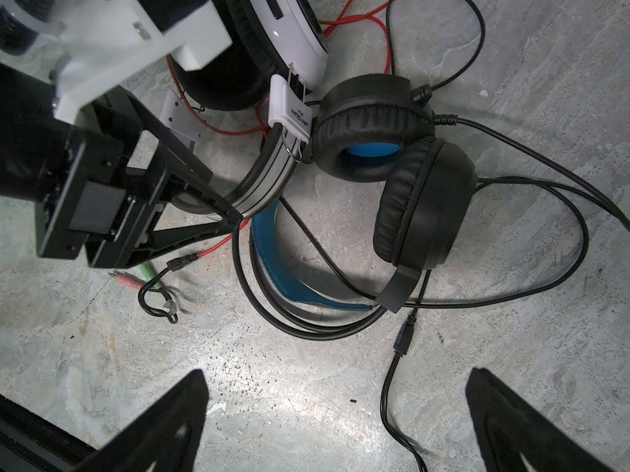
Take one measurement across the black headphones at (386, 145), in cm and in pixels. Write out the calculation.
True size ~ 14.2 cm
Edges: (356, 77), (439, 263)
Apparent size = sqrt((439 - 356)**2 + (263 - 77)**2) = 204 px
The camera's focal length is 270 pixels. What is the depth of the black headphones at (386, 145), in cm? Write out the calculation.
Depth = focal length * true size / apparent size = 270 * 14.2 / 204 = 18.8 cm
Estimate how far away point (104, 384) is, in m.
0.292
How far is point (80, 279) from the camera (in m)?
0.317
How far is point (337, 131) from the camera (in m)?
0.200
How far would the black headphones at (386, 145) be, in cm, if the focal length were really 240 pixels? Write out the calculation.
Depth = focal length * true size / apparent size = 240 * 14.2 / 204 = 16.7 cm
